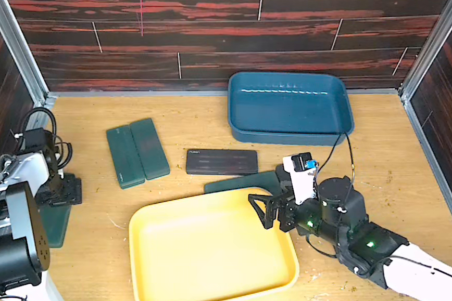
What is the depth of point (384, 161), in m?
1.062
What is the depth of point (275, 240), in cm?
90.6
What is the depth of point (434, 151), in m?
1.138
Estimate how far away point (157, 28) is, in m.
1.052
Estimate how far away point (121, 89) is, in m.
1.258
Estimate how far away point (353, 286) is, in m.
0.853
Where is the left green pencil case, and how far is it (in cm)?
(126, 159), 104.4 cm
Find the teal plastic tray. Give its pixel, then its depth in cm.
(297, 109), 121.2 cm
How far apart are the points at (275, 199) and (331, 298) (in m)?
0.307
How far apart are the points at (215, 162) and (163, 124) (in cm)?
21.7
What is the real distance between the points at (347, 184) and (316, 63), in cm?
65.1
